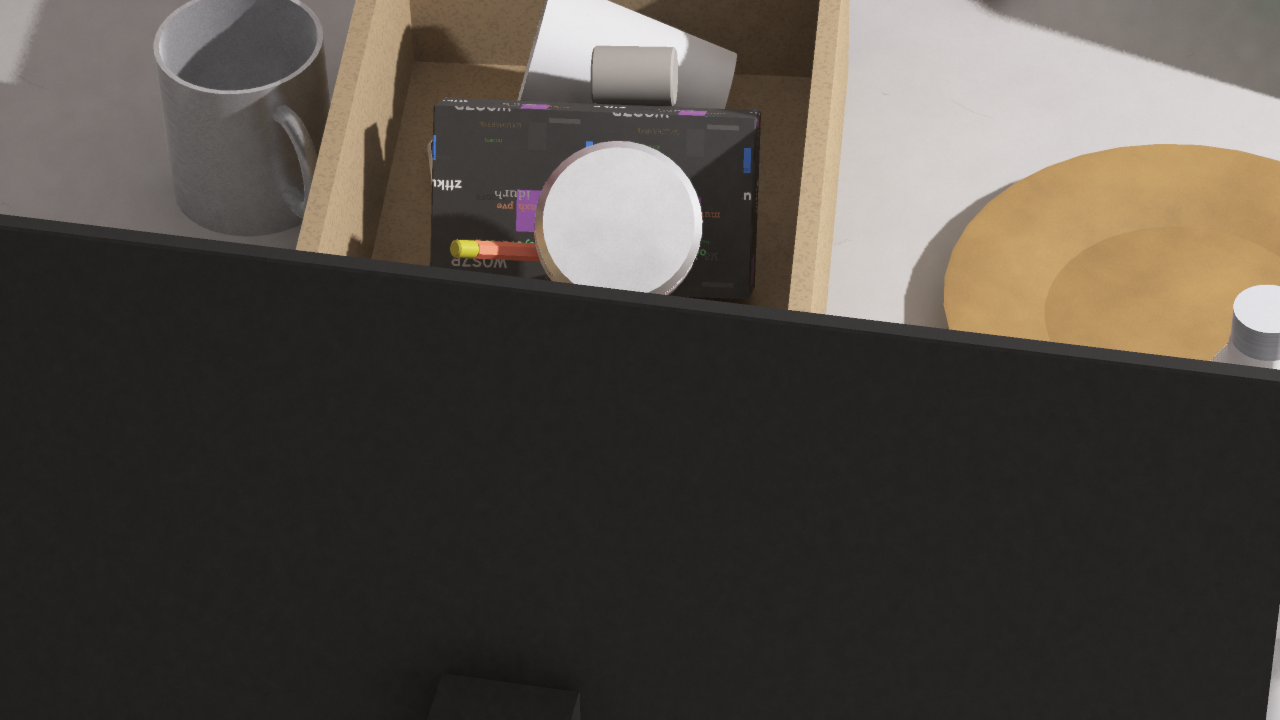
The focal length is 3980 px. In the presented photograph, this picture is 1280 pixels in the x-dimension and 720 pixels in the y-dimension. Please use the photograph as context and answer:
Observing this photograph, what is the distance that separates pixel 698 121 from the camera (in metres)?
2.08

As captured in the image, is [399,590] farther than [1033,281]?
No

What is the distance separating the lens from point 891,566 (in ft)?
4.83

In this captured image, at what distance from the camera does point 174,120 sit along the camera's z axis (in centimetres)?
215.0

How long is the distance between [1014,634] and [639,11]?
2.728 feet

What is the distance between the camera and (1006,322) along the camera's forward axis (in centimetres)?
210.1

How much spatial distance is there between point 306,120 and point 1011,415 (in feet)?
2.69

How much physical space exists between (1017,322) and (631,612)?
0.63 m

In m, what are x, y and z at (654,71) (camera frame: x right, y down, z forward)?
(0.008, -0.153, 2.113)

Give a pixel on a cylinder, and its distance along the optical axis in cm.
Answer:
[634, 75], 211.4 cm

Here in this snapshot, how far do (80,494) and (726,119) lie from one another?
629 millimetres

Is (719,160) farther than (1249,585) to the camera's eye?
Yes

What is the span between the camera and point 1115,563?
56.99 inches

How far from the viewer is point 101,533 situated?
1553mm

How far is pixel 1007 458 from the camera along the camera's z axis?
1.42 m

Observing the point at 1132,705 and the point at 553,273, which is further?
the point at 553,273

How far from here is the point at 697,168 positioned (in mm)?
2089

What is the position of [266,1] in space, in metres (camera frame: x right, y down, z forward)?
(-0.205, -0.197, 2.183)
